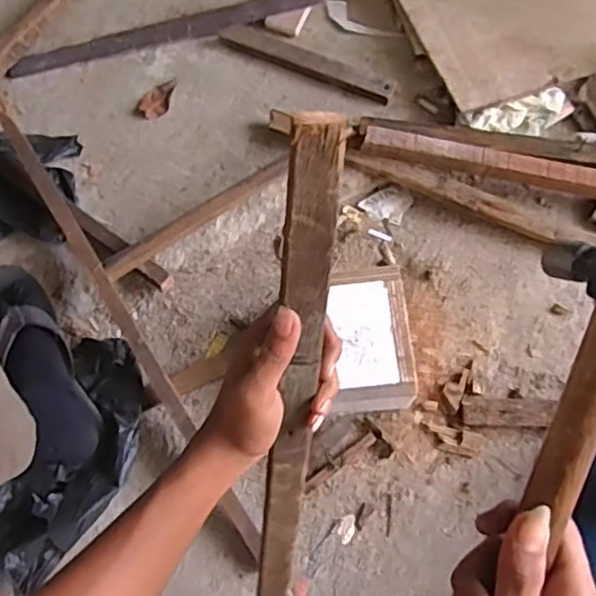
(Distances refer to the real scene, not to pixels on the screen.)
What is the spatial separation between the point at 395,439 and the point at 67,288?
469 mm

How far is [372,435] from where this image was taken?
0.788m

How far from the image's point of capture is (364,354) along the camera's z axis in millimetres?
732

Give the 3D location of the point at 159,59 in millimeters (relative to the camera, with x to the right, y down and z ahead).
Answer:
(-202, -347, 919)

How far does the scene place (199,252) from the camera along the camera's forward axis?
2.802ft

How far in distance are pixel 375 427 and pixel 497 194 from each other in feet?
1.203

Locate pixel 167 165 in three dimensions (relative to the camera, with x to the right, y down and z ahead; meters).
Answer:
(-0.182, -0.184, 0.876)

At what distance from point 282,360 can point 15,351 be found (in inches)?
18.98

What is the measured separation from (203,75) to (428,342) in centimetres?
49.2

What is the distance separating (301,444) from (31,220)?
55.4 cm

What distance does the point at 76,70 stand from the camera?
920 mm

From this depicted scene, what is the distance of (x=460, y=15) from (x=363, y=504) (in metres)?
0.672

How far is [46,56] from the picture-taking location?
91.8cm

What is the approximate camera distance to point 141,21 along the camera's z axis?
96.0 centimetres

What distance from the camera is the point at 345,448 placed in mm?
791

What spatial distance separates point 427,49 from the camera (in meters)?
0.877

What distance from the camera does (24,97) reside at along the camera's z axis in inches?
35.82

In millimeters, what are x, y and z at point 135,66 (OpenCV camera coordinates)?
(-238, -336, 917)
